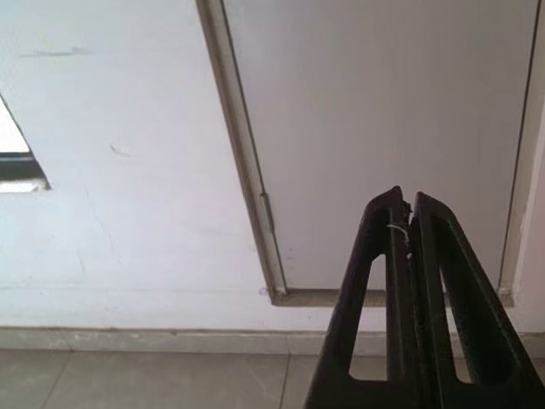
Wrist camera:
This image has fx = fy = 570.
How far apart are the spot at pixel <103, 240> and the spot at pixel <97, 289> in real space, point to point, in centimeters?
18
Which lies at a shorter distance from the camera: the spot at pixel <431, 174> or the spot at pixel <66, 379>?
spot at pixel <431, 174>
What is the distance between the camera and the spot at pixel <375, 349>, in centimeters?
139
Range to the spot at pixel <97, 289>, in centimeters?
143
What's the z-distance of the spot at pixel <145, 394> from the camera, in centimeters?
144
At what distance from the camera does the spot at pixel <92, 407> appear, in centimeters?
145
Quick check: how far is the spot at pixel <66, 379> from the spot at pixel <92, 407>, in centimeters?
13
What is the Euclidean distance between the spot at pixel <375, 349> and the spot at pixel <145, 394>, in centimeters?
58
